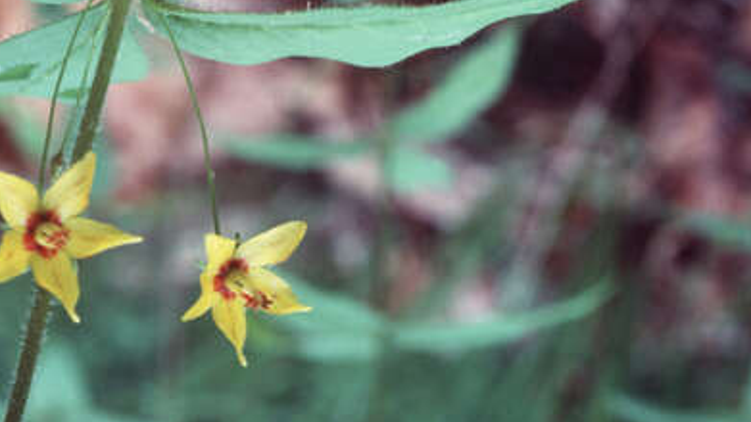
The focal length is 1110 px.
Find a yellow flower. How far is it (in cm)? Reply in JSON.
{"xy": [48, 231], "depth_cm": 12.4}
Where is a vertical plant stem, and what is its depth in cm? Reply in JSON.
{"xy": [41, 298], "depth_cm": 12.2}
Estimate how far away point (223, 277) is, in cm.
13.6
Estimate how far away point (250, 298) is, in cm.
13.8
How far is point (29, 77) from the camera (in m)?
0.136
